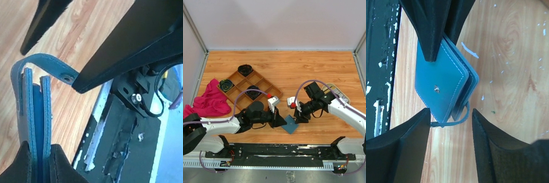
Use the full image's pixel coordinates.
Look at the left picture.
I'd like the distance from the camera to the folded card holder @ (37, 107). 4.7 in, roughly.
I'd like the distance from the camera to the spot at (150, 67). 16.0 in, roughly.
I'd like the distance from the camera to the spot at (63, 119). 11.3 in, roughly.
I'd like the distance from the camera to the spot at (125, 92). 14.6 in, roughly.
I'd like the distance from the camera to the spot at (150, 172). 14.3 in, roughly.
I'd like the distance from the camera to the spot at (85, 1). 14.7 in, roughly.
